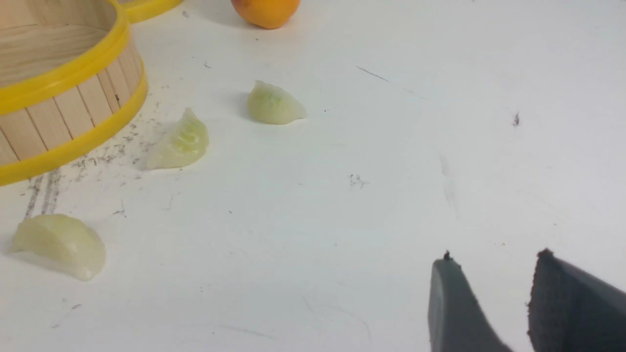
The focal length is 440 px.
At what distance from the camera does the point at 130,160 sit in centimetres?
33.8

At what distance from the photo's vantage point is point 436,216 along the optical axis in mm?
291

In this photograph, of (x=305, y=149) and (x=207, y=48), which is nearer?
(x=305, y=149)

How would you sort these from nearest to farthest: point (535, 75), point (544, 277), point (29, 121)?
point (544, 277)
point (29, 121)
point (535, 75)

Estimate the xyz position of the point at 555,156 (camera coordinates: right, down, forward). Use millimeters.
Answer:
(173, -21, 332)

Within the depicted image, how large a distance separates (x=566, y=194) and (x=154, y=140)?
30.7 centimetres

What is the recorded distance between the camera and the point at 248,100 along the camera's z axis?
37.5cm

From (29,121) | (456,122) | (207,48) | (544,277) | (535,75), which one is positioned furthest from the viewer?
(207,48)

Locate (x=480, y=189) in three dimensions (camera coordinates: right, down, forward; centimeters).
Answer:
(11.0, 0.3, 30.8)

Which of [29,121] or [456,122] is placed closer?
[29,121]

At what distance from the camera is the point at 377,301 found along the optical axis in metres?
0.246

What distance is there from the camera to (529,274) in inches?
10.14

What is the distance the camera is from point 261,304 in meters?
0.246

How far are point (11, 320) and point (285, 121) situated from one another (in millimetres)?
225

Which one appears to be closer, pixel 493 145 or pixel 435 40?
pixel 493 145

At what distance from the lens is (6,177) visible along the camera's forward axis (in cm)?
31.6

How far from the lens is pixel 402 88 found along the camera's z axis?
403 millimetres

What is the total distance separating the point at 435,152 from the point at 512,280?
117 millimetres

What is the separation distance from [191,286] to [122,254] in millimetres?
52

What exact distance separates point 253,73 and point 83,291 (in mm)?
251

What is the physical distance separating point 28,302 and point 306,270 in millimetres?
157

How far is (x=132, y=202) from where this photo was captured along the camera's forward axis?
30.5 centimetres

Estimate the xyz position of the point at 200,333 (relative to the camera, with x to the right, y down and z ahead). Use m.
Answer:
(-0.064, 0.079, 0.234)
